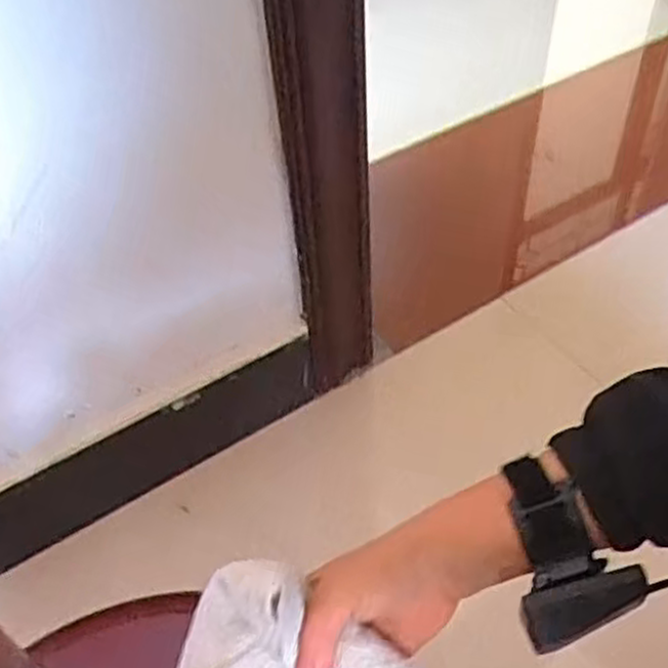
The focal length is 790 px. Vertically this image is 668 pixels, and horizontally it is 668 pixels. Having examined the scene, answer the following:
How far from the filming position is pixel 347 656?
40.8 centimetres

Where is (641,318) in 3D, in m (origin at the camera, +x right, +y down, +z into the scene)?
(0.450, -0.023, 1.135)

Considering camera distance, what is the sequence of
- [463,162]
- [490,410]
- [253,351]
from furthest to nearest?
[463,162], [490,410], [253,351]

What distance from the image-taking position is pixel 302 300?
74.0 cm

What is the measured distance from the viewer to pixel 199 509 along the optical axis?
2.478 feet

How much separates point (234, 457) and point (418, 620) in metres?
0.387

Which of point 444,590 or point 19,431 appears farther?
point 19,431

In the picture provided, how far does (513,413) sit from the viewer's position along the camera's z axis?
0.950 m

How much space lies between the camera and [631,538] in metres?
0.422

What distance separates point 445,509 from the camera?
1.423ft

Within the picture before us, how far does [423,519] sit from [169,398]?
0.346 m

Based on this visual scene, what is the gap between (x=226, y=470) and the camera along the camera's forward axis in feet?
2.553

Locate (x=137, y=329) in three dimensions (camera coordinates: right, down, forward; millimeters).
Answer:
(-156, 0, 674)

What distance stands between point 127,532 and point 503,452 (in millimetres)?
438

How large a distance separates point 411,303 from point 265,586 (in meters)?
1.079

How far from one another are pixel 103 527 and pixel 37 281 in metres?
0.250

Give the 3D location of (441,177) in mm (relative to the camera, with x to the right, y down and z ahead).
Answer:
(167, -232, 1248)

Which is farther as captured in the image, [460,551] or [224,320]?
[224,320]

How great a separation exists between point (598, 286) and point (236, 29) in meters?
0.662

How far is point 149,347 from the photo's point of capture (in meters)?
0.687

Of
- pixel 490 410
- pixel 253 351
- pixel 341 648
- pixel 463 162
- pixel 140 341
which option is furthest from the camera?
pixel 463 162

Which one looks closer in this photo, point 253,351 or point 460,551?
point 460,551

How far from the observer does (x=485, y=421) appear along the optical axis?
0.926 metres
